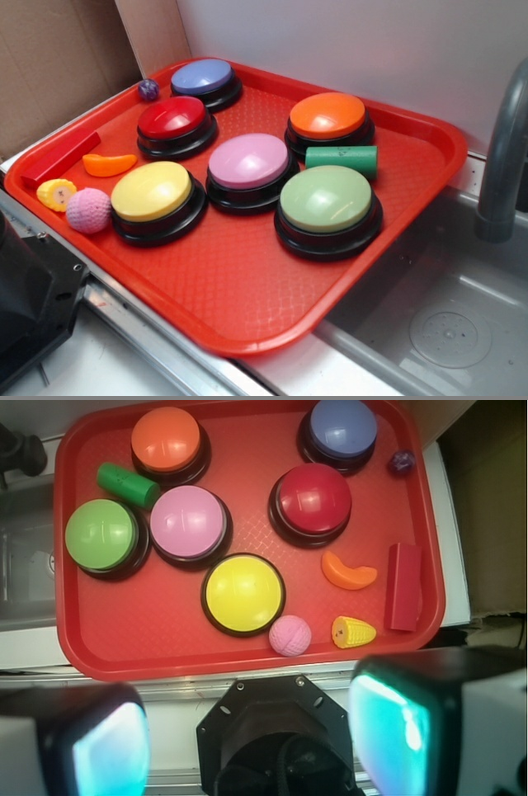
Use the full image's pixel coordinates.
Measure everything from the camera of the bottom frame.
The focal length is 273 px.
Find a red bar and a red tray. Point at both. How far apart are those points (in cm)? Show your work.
Red bar: pixel (402, 586), depth: about 28.6 cm
Red tray: pixel (156, 638), depth: about 28.7 cm
Difference across the image: about 26.9 cm
Depth difference = 28.7 - 28.6 = 0.1 cm
Distance = sqrt(difference across the image^2 + depth difference^2) = sqrt(26.9^2 + 0.1^2) = 26.9 cm
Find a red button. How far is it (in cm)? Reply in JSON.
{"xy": [312, 501], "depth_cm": 25.9}
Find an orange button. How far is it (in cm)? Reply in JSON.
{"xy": [167, 441], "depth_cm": 26.2}
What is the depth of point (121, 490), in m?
0.272
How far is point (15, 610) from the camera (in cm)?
28.9
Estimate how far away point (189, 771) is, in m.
0.281
